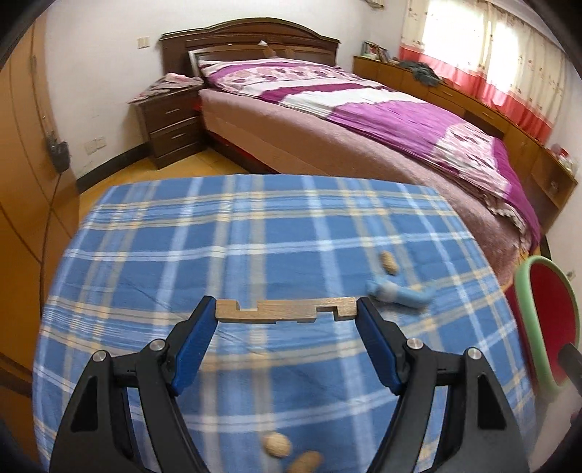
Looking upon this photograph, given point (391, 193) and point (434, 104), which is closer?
point (391, 193)

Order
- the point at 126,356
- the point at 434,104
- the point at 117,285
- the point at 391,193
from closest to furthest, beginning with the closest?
1. the point at 126,356
2. the point at 117,285
3. the point at 391,193
4. the point at 434,104

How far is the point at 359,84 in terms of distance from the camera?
4.762 feet

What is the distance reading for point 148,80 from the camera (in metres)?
1.09

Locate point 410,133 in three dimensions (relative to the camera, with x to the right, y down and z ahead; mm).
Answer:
(424, -373, 632)

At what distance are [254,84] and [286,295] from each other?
141.0 centimetres

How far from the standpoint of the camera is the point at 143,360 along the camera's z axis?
0.06 metres

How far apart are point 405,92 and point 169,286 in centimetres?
324.2

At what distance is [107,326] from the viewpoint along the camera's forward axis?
0.14 metres

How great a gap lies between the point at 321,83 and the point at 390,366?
1715 mm

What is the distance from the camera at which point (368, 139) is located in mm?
690

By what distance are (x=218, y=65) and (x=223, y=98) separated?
500 millimetres

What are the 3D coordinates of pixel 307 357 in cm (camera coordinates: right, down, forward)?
(1.4, 8.7, 15.0)

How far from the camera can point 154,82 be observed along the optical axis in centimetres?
110.8

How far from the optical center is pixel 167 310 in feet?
0.54

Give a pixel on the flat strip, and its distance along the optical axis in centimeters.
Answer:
(286, 309), 11.2 centimeters

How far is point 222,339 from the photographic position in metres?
0.15

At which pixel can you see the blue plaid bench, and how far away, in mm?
(182, 254), 204 mm

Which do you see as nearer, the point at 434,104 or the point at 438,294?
the point at 438,294
